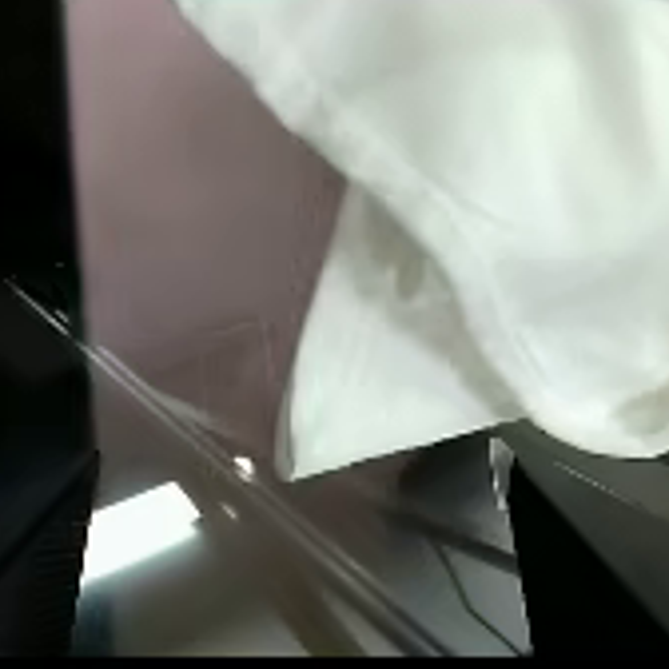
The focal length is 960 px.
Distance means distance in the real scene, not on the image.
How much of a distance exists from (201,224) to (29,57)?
1.84 inches

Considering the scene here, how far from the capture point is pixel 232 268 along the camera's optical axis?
0.193 m

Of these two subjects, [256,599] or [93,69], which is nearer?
[93,69]

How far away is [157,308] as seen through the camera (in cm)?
18.5

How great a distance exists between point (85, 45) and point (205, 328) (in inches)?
2.46

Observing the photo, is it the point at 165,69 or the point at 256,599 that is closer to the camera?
the point at 165,69

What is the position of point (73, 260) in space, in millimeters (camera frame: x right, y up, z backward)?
(-47, 13, -169)

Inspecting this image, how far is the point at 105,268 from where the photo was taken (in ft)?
0.571

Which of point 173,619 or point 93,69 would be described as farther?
point 173,619

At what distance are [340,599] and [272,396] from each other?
0.269 feet

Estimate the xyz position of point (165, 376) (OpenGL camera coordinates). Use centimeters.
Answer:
(-3.4, -0.9, -19.3)

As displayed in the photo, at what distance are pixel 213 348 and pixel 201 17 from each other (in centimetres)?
6.7

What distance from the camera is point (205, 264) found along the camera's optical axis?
0.617 feet

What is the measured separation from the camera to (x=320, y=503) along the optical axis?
0.244 metres

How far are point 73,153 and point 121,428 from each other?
0.191 ft

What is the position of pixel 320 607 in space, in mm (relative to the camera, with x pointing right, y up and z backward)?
(-4, -75, -264)

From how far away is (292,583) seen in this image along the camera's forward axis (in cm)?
25.1

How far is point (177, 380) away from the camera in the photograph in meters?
0.196

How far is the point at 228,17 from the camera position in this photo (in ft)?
0.538

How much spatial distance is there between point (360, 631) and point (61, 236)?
167 mm

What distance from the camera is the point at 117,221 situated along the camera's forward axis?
17.2 centimetres
